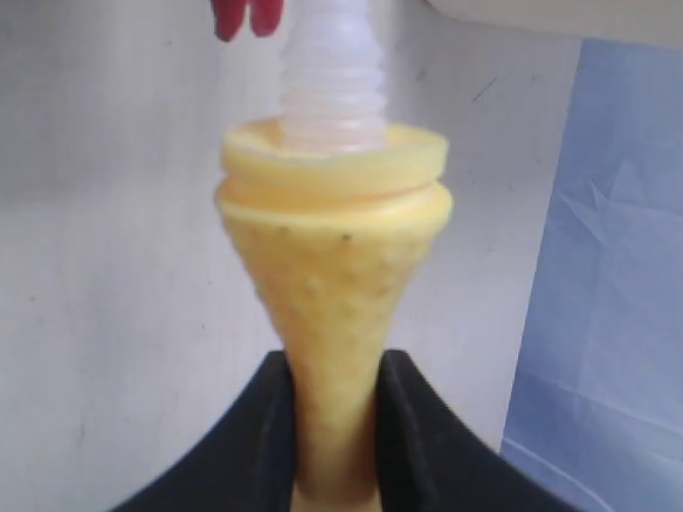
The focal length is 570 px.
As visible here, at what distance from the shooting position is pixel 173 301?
24.2 centimetres

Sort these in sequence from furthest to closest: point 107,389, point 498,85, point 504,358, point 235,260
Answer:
1. point 504,358
2. point 498,85
3. point 235,260
4. point 107,389

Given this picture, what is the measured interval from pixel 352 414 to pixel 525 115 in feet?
1.249

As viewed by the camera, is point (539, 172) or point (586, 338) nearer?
point (539, 172)

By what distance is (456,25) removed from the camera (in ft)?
1.078

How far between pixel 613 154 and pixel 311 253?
0.582 metres

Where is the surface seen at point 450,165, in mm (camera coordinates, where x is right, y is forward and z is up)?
(70, 370, 58)

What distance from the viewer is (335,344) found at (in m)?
0.094

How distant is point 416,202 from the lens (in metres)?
0.089

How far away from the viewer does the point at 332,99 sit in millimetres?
89

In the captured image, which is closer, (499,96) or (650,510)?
(499,96)

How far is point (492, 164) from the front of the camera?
41.0 centimetres

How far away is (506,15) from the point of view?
274mm

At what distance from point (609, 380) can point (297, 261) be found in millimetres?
644

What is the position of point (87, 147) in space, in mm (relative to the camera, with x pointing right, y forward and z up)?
(-86, 195, 37)

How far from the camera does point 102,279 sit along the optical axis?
0.706 feet

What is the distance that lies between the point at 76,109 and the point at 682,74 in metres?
0.533

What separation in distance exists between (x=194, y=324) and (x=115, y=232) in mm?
60

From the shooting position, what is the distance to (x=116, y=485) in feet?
0.820

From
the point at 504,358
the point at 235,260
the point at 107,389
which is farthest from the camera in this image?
the point at 504,358

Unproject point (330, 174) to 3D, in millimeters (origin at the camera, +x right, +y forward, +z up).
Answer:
(-2, 84, 12)

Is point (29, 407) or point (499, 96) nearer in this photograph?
point (29, 407)

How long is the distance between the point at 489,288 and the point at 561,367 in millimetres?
268
